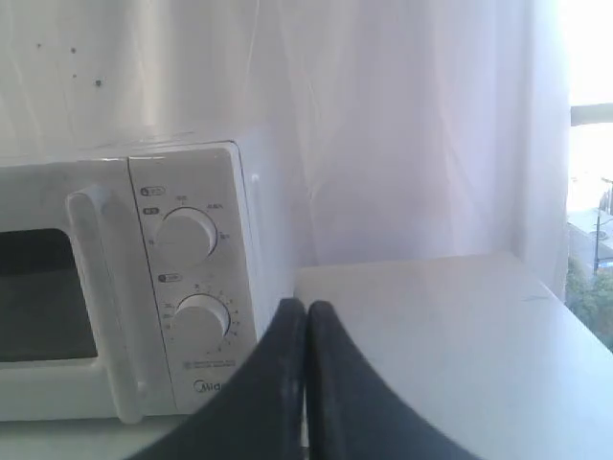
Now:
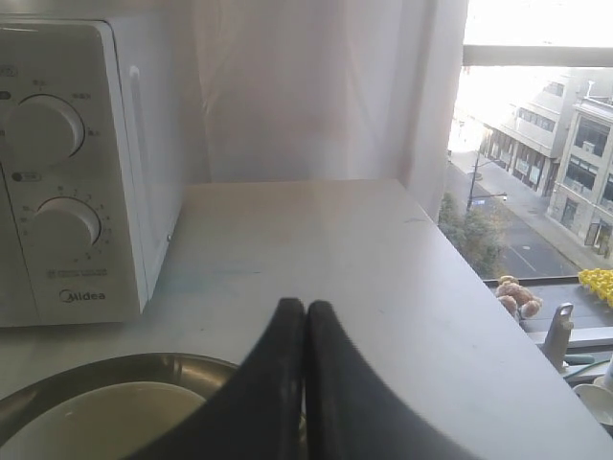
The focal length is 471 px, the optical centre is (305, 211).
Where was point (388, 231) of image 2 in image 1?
[508, 311]
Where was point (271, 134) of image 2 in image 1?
[374, 215]
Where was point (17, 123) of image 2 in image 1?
[164, 233]
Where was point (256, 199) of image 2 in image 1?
[364, 281]
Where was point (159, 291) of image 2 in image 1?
hidden
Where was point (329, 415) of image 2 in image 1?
on the gripper
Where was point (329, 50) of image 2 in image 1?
[427, 131]
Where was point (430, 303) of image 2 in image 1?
[567, 393]
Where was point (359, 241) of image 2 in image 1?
[477, 323]
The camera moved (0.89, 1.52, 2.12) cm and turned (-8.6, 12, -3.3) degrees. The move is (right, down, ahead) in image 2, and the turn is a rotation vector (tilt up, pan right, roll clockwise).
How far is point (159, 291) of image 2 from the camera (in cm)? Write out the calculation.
Same point in image 1: hidden, so can't triangulate
Depth ≈ 49.7 cm
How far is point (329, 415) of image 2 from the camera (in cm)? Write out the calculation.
Same point in image 1: it moves with the camera, so can't triangulate
Depth ≈ 7.0 cm
